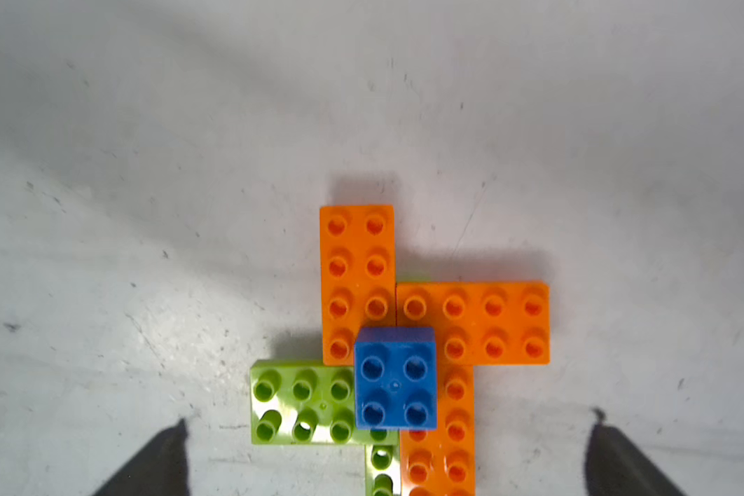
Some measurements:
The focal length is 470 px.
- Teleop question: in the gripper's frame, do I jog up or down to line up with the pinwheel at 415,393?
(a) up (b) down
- (b) down
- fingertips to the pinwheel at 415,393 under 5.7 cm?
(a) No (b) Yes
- (a) No
